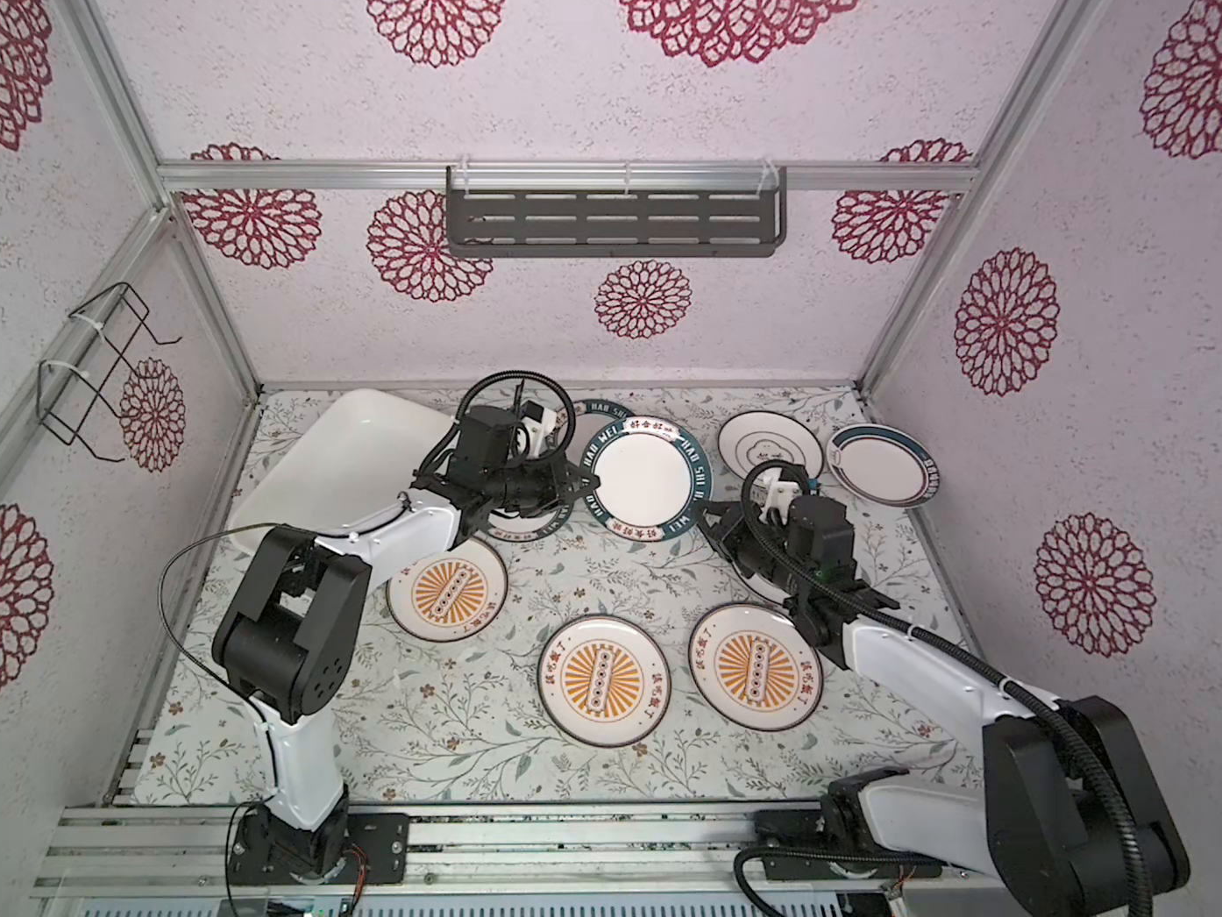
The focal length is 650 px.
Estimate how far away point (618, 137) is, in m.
0.930
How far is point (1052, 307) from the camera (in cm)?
85.7
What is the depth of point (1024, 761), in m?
0.428
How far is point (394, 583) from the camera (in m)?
0.969
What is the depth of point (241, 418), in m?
1.265
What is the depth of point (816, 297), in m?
1.154
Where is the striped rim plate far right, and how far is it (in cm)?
(884, 466), 111.9 cm
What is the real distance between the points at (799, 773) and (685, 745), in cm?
14.2
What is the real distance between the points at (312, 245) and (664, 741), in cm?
90.6
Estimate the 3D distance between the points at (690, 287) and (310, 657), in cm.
89.9
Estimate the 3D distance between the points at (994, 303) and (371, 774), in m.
1.090
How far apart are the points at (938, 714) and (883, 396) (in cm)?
88.2
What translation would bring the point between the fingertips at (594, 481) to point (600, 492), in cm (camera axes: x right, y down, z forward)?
0.6, 1.4, -1.1
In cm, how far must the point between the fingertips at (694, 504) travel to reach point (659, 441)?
10.1
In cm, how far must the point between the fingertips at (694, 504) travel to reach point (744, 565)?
11.5
